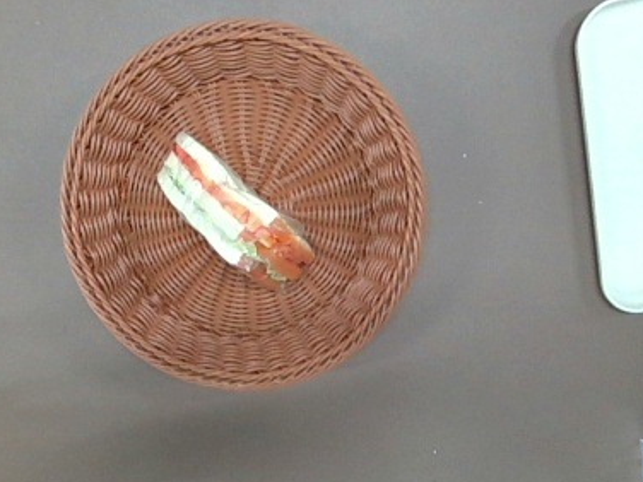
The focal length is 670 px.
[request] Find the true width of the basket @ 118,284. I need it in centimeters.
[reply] 29.0 centimetres
